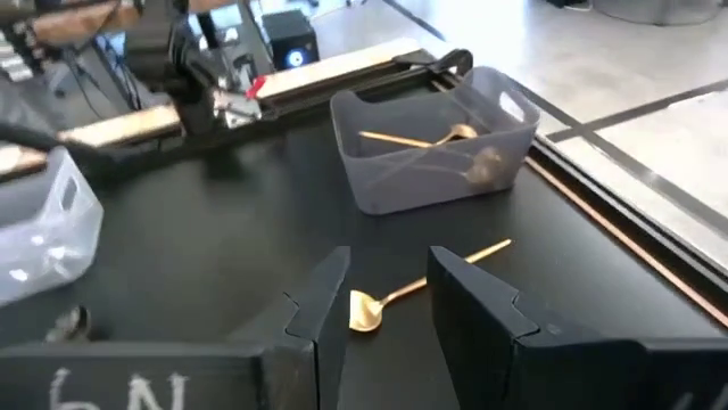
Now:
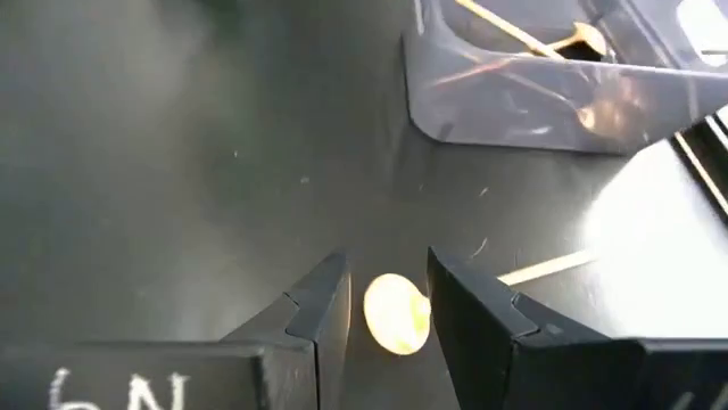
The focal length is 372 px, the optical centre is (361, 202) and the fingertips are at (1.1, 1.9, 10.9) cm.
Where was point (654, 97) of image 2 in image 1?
[505, 149]
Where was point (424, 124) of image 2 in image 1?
[365, 208]
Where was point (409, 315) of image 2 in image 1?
[359, 309]
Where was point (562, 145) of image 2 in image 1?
[459, 195]
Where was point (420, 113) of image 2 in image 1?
[361, 203]
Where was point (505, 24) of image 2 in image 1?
[406, 140]
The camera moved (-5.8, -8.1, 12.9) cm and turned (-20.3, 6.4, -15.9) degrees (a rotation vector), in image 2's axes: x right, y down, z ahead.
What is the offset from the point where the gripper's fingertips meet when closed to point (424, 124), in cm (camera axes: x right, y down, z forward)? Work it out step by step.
Same point in image 1: (365, 208)
Lens distortion: small
Corrected for the turn = (365, 208) rotated by (20.3, -6.4, 15.9) degrees = (340, 67)
Disparity in x = 340 − 424 = -84 px
Pixels from centre = 340 − 361 = -21 px
Depth = (focal length × move right − pixels from centre × move ahead) ÷ disparity = (372 × (-5.8) − (-21) × 12.9) ÷ (-84) = (-2157.6 − (-270.9)) ÷ (-84) = -1886.7 ÷ (-84) = 22.5 cm
Right of the camera = (x − centre x) × depth ÷ focal length = (424 − 361) × 22.5 ÷ 372 = 3.8 cm
Down from the camera = (y − centre y) × depth ÷ focal length = (124 − 202) × 22.5 ÷ 372 = -4.7 cm
From the fingertips = (right, down, depth) − fingertips = (3.8, -4.7, 22.5) − (1.1, 1.9, 10.9) = (2.7, -6.6, 11.6) cm
Between the fingers? no
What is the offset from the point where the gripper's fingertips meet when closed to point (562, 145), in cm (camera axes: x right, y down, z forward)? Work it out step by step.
Same point in image 1: (459, 195)
Lens distortion: small
Corrected for the turn = (459, 195) rotated by (20.3, -6.4, 15.9) degrees = (437, 83)
Disparity in x = 437 − 562 = -125 px
Pixels from centre = 437 − 361 = 76 px
Depth = (focal length × move right − pixels from centre × move ahead) ÷ disparity = (372 × (-5.8) − 76 × 12.9) ÷ (-125) = (-2157.6 − 980.4) ÷ (-125) = -3138 ÷ (-125) = 25.1 cm
Right of the camera = (x − centre x) × depth ÷ focal length = (562 − 361) × 25.1 ÷ 372 = 13.6 cm
Down from the camera = (y − centre y) × depth ÷ focal length = (145 − 202) × 25.1 ÷ 372 = -3.8 cm
From the fingertips = (right, down, depth) − fingertips = (13.6, -3.8, 25.1) − (1.1, 1.9, 10.9) = (12.5, -5.7, 14.2) cm
Between the fingers? no
